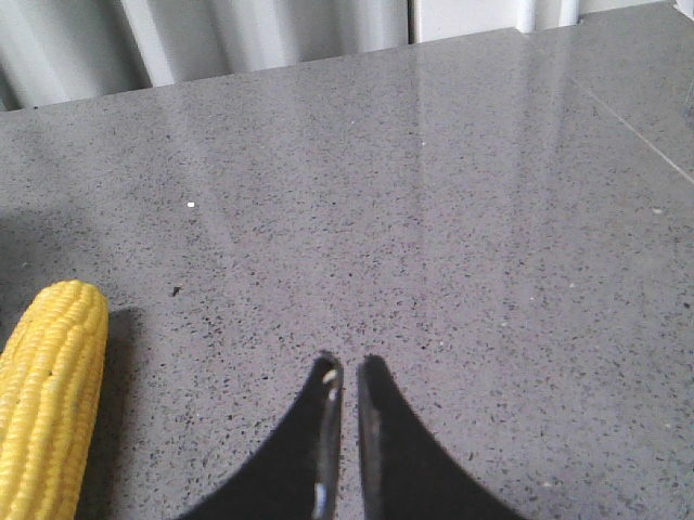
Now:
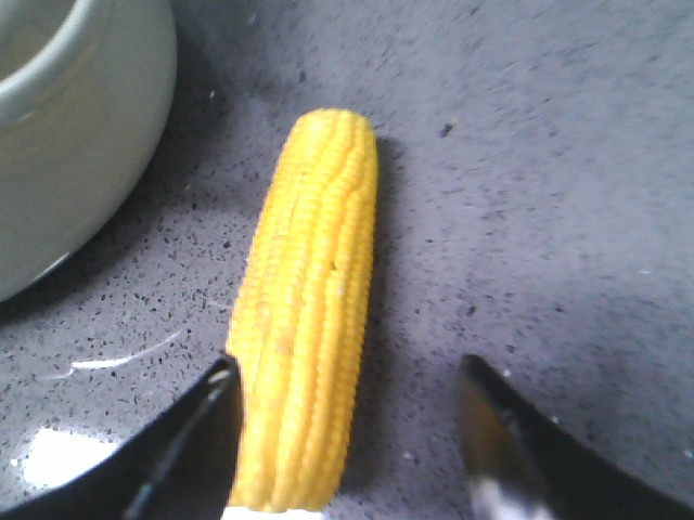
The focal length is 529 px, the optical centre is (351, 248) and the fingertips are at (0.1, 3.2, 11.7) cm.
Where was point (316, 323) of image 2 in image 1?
[30, 413]
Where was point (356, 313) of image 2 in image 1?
[71, 406]
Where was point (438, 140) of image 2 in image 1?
[169, 299]
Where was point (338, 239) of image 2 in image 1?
[57, 355]
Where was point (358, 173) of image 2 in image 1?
[81, 314]
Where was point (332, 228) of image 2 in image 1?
[51, 348]
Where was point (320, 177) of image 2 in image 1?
[45, 319]
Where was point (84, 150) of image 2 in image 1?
out of view
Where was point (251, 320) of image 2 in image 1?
out of view
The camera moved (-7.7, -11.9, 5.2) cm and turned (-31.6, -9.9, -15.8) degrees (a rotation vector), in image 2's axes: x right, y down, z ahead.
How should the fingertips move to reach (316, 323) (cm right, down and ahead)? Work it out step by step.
Match in image 1: (30, 413)
Lens distortion: small
With the camera's turn undone = (30, 413) rotated by (31.6, 9.9, 15.8) degrees = (148, 38)
Parallax in y = 38 - 323 = -285 px
Pixels from centre = 38 - 248 = -210 px
Depth = (focal length × move down - pixels from centre × move ahead) / parallax = (529 × (-11.9) - (-210) × 5.2) / (-285) = (-6295.1 - (-1092)) / (-285) = -5203.1 / (-285) = 18.3 cm
Right of the camera = (x - centre x) × depth / focal length = (316 - 351) × 18.3 / 529 = -1.2 cm
Down from the camera = (y - centre y) × depth / focal length = (323 - 248) × 18.3 / 529 = 2.6 cm
From the fingertips = (right, down, depth) - fingertips = (-1.2, 2.6, 18.3) - (0.1, 3.2, 11.7) = (-1.3, -0.6, 6.6) cm
Is that point where the fingertips would close? no
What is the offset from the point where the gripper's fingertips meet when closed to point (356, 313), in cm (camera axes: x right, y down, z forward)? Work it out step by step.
Match in image 1: (71, 406)
Lens distortion: small
With the camera's turn undone = (71, 406) rotated by (31.6, 9.9, 15.8) degrees = (184, 41)
Parallax in y = 41 - 313 = -272 px
Pixels from centre = 41 - 248 = -207 px
Depth = (focal length × move down - pixels from centre × move ahead) / parallax = (529 × (-11.9) - (-207) × 5.2) / (-272) = (-6295.1 - (-1076.4)) / (-272) = -5218.7 / (-272) = 19.2 cm
Right of the camera = (x - centre x) × depth / focal length = (356 - 351) × 19.2 / 529 = 0.2 cm
Down from the camera = (y - centre y) × depth / focal length = (313 - 248) × 19.2 / 529 = 2.4 cm
From the fingertips = (right, down, depth) - fingertips = (0.2, 2.4, 19.2) - (0.1, 3.2, 11.7) = (0.1, -0.8, 7.5) cm
Is that point where the fingertips would close? no
